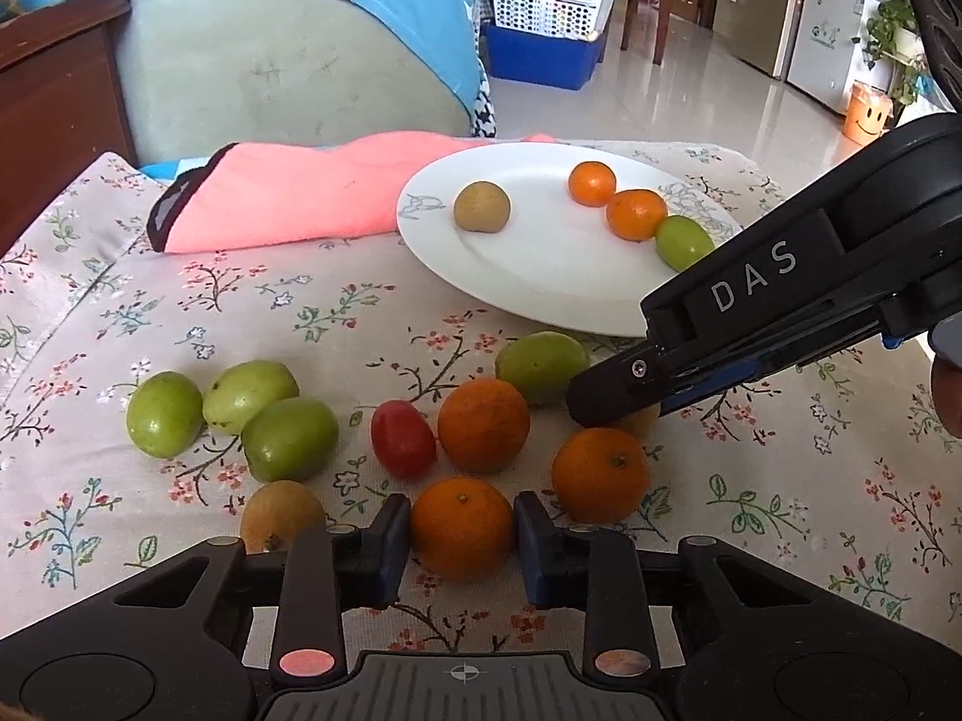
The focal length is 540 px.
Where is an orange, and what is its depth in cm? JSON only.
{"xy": [459, 520], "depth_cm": 13.3}
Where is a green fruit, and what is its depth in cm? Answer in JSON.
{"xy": [243, 390], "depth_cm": 18.3}
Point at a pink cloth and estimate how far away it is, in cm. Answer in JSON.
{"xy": [267, 195], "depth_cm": 28.9}
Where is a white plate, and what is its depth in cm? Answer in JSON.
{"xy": [556, 266], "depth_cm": 27.0}
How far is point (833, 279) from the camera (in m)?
0.080
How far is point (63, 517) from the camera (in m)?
0.162
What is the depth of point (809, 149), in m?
1.538
